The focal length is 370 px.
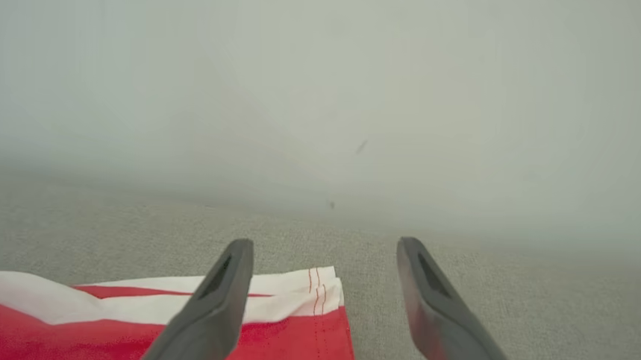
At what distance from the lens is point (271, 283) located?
0.25 m

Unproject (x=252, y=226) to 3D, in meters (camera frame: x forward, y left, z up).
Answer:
(0.312, 0.058, -0.040)

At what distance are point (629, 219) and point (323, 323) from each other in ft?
1.17

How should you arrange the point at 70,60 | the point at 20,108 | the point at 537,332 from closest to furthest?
1. the point at 537,332
2. the point at 70,60
3. the point at 20,108

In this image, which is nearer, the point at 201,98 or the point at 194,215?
the point at 194,215

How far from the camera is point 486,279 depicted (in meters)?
0.27

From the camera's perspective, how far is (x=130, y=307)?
8.55 inches

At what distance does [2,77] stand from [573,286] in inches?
24.99

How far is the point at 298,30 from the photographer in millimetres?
334

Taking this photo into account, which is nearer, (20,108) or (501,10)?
(501,10)

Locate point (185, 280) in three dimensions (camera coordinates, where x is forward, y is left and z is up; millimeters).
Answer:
(245, 91, -68)

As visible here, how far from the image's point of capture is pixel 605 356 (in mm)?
213

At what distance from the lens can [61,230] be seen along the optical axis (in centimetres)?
29.6

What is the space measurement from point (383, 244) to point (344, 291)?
6.5 centimetres

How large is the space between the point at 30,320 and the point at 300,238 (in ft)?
0.58

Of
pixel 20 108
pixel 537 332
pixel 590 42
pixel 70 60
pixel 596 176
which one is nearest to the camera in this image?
pixel 537 332

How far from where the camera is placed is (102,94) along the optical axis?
42.8cm

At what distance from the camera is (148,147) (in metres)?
0.46

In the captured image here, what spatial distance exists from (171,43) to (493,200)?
0.37 metres

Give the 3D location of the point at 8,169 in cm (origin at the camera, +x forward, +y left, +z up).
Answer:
(55.1, 46.4, 1.5)

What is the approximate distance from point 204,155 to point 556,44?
0.37 meters

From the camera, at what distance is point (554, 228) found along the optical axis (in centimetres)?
39.1

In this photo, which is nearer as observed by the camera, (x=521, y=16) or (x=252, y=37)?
(x=521, y=16)
